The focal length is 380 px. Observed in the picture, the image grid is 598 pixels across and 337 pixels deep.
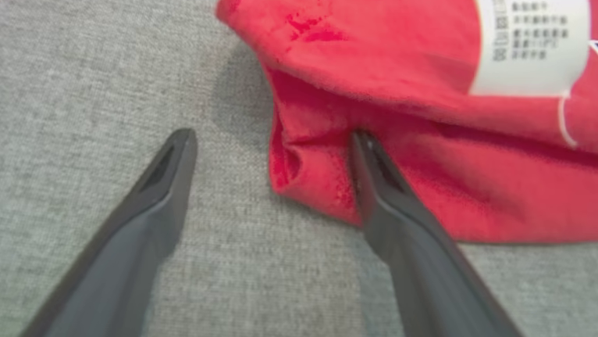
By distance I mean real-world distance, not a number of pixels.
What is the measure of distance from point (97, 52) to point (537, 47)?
0.352 ft

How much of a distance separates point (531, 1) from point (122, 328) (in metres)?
0.103

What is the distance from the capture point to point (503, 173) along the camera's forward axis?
0.345ft

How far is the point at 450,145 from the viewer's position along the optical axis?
10.3cm

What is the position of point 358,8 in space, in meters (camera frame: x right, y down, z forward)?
(0.022, -0.058, 0.135)

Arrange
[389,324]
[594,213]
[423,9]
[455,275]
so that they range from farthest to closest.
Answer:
[423,9] → [594,213] → [389,324] → [455,275]

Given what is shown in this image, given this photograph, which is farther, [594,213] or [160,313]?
[594,213]

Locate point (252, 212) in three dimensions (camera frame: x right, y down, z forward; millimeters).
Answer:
(-11, 10, 92)

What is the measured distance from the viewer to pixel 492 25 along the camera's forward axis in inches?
3.25

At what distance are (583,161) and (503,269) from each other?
0.128 feet

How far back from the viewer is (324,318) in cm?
8.8

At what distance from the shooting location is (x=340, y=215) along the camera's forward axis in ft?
0.315

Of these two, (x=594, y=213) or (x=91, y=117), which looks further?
(x=594, y=213)

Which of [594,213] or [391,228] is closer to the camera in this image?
[391,228]

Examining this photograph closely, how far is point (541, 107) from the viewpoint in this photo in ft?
0.303

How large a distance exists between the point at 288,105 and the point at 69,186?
0.178 feet

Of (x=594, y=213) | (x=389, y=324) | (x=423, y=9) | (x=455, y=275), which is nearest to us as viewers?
(x=455, y=275)

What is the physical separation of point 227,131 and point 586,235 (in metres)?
0.104

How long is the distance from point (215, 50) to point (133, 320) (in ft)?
0.243

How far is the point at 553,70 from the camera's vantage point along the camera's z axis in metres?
0.088

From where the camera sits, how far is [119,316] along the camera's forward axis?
0.207ft

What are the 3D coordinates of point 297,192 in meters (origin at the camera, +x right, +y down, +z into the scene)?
(0.000, 0.006, 0.092)

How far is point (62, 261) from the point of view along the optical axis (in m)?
0.075
